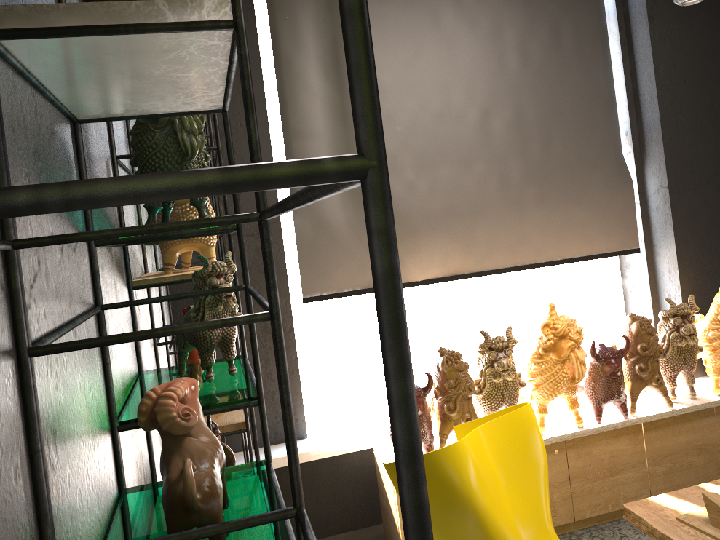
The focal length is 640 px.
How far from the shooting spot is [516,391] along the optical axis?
326cm

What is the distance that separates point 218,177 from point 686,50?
4379mm

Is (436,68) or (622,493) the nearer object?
(622,493)

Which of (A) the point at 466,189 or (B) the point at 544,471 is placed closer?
(B) the point at 544,471

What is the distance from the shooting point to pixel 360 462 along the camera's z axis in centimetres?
370

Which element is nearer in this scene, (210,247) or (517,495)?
(210,247)

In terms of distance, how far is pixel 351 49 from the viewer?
25 centimetres

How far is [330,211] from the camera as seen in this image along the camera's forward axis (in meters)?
3.60

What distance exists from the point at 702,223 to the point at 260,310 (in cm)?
272

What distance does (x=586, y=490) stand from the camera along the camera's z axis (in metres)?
3.35

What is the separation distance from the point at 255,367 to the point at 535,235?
299 centimetres

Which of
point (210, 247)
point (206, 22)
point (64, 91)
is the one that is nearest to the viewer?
point (206, 22)

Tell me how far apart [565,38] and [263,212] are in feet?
12.4

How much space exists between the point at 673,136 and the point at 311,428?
9.15ft

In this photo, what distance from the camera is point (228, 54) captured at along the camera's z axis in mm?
839

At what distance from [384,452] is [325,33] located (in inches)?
90.3

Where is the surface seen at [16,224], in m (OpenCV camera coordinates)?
(-0.36, -0.05, 0.68)

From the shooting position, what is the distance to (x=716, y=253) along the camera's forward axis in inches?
156

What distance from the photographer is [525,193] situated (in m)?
3.88

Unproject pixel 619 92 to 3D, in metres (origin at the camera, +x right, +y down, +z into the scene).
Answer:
(1.68, -1.15, 4.08)

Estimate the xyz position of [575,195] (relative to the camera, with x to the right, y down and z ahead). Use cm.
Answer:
(133, -46, 395)

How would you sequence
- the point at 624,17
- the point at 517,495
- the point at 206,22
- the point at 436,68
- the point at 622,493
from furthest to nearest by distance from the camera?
the point at 624,17 → the point at 436,68 → the point at 622,493 → the point at 517,495 → the point at 206,22

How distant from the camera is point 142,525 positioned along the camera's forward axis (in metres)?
1.02
